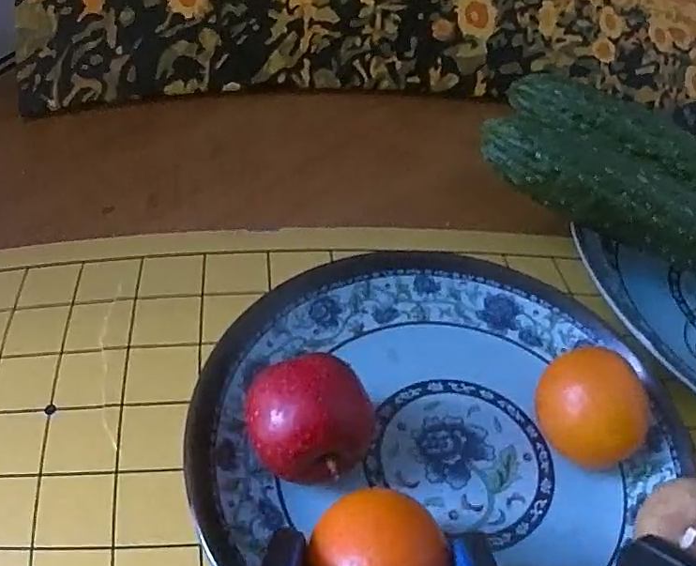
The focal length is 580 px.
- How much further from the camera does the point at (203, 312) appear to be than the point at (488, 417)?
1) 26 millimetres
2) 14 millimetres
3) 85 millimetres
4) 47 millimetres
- 1
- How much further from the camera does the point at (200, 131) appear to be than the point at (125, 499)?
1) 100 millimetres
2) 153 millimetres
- 2
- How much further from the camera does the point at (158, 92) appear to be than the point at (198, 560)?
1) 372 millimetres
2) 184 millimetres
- 2
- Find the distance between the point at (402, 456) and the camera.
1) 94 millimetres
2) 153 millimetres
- 2
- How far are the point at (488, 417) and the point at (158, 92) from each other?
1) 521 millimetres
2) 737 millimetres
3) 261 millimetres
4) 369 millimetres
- 3
